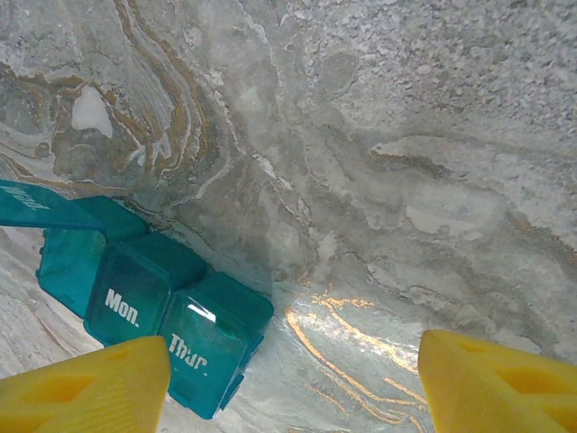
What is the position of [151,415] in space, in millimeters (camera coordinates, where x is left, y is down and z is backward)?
(33, 48, -84)

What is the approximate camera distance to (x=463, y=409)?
2.82 inches

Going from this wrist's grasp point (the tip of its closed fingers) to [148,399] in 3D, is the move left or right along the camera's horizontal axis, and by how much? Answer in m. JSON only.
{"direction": "left", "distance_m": 0.034}

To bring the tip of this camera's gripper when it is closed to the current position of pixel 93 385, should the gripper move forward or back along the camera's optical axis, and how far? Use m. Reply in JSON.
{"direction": "back", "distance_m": 0.027}

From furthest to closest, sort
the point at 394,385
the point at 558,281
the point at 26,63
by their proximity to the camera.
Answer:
the point at 26,63
the point at 394,385
the point at 558,281

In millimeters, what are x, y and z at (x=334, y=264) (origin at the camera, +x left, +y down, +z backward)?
(-14, 15, -112)

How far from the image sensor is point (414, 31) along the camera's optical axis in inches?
3.61

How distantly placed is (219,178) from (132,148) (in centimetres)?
3.9

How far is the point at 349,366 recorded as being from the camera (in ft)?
0.385

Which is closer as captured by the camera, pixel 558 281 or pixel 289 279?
pixel 558 281

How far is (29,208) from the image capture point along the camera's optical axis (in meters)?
0.095

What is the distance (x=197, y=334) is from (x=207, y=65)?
0.086 metres

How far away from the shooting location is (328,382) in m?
0.121

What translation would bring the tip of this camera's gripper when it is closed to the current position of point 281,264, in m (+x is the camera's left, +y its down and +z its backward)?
(0.004, -0.019, -0.026)

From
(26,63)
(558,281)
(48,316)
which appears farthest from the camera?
(48,316)

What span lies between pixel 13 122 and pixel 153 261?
104 mm

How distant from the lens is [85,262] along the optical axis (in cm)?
12.1

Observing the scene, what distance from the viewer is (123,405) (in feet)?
0.233

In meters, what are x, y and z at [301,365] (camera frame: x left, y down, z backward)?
(-0.004, 0.053, -0.124)

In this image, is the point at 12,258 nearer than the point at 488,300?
No

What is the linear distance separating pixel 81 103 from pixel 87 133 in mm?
12

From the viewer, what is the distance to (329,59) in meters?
0.101

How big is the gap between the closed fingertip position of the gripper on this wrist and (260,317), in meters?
0.022

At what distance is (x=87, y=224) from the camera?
108 millimetres

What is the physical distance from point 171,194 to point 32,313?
11.1cm

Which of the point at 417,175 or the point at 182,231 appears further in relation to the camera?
the point at 182,231

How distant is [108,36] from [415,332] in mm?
146
